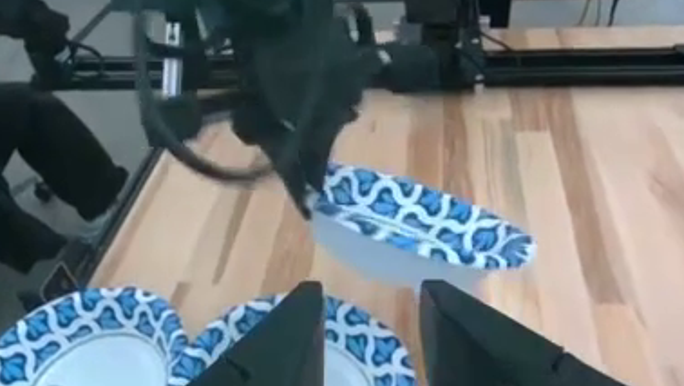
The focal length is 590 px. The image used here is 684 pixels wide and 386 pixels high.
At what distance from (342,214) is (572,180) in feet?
1.258

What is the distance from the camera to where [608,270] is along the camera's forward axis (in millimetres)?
571

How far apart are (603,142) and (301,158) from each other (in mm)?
494

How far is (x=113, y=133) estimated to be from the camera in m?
2.144

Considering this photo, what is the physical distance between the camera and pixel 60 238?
1.525 metres

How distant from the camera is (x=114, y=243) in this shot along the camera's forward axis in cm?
64.1

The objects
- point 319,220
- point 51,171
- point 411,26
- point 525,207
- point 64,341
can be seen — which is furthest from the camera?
point 51,171

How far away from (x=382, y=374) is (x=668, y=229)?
34.7 centimetres

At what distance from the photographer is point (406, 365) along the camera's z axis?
1.531 ft

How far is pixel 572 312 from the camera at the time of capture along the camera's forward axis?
538 mm

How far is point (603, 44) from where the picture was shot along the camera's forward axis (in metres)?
0.890

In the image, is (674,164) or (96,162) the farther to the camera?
(96,162)

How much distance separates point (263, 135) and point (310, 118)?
30 mm

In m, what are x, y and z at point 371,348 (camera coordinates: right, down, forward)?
(0.024, 0.127, 0.482)

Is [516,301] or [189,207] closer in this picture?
[516,301]

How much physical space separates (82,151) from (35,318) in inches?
52.86

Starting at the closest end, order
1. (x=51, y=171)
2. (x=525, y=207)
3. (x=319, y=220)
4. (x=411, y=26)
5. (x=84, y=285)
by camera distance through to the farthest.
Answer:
1. (x=319, y=220)
2. (x=84, y=285)
3. (x=525, y=207)
4. (x=411, y=26)
5. (x=51, y=171)

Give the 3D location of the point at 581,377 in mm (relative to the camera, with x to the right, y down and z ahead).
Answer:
(28, 21, 69)

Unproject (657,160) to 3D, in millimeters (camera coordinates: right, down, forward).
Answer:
(361, -37, 690)

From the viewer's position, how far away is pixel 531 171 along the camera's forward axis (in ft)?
2.266

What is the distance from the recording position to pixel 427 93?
0.832 meters

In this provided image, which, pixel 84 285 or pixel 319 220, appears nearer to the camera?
pixel 319 220
